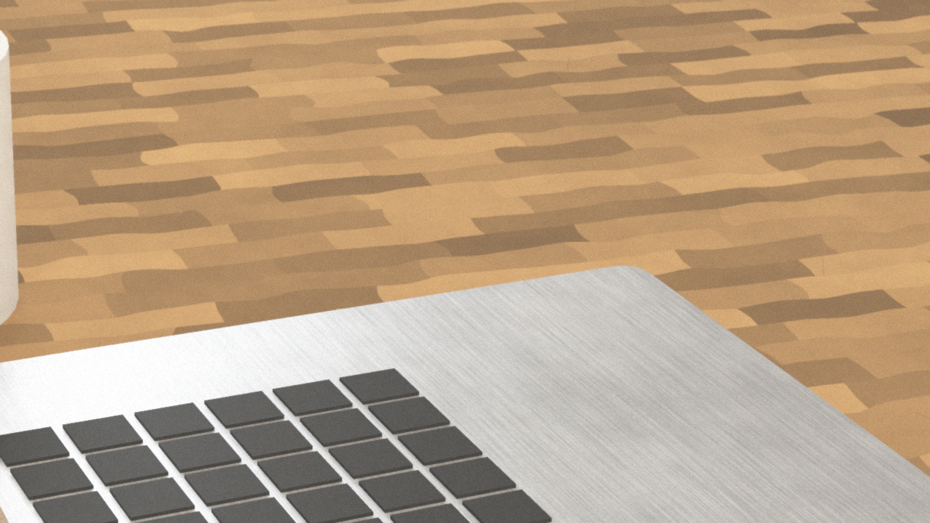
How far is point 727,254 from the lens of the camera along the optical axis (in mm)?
800

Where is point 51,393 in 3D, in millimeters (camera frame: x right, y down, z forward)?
(-108, 34, 664)

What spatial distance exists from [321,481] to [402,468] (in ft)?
0.07

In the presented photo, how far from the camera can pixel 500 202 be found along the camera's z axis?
837 mm

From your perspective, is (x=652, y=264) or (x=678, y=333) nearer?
(x=678, y=333)

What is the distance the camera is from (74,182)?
0.84m

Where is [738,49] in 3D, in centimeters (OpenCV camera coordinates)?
(10.7, -8.3, 100.1)

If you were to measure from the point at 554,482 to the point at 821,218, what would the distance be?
0.24 meters

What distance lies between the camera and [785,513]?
2.013 feet

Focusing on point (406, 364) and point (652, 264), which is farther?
point (652, 264)

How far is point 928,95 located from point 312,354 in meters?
0.35

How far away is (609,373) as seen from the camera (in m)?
0.69

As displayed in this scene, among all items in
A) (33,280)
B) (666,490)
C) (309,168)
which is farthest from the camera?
(309,168)

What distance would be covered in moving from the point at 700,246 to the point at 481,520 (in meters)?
0.22

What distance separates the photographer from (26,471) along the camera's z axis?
620mm

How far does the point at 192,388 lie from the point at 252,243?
133 millimetres

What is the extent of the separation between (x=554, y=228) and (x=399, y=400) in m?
0.17

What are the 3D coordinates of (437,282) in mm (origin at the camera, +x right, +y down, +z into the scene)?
(-8, 6, 772)

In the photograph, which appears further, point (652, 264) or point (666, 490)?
point (652, 264)

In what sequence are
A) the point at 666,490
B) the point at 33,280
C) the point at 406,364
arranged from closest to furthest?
the point at 666,490 < the point at 406,364 < the point at 33,280

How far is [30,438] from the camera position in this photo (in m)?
0.64

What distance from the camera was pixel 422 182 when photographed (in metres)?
0.85

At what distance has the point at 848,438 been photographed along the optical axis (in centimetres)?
65.3
